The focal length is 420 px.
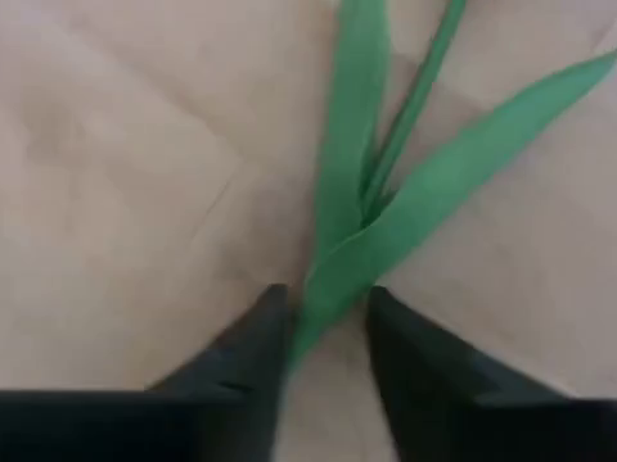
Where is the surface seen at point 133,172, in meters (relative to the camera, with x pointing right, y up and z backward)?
(-0.036, 0.012, -0.083)

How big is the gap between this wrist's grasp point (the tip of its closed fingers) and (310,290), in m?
0.02

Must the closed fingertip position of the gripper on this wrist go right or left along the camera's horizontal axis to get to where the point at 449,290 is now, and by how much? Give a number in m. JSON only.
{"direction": "right", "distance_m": 0.025}

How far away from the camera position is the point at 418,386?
0.07 meters

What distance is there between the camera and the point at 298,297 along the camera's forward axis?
8.9 centimetres

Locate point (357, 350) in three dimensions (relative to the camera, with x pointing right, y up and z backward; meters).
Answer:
(0.011, -0.026, -0.090)

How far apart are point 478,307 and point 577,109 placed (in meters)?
0.05

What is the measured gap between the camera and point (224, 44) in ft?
0.28

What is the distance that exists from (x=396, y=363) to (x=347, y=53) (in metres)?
0.06

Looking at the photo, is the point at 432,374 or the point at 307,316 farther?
the point at 307,316

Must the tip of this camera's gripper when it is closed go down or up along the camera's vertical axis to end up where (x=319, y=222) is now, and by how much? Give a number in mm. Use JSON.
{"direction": "up", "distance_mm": 21}

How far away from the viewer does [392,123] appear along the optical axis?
0.09 meters

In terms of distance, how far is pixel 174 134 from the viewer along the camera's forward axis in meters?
0.09

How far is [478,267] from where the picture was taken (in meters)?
0.09

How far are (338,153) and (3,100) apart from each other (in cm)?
7.4

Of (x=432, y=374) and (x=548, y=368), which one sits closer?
(x=432, y=374)

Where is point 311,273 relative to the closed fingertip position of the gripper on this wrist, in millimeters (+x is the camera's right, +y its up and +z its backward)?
(-5, 10, 21)

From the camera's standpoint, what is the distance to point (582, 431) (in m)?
0.04

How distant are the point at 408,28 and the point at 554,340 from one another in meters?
0.07

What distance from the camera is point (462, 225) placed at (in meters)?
0.09

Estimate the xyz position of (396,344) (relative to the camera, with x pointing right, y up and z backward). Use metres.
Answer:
(0.017, -0.023, -0.083)

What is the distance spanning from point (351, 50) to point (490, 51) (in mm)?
29

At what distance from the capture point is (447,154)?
88 millimetres

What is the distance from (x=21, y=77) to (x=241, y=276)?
65mm
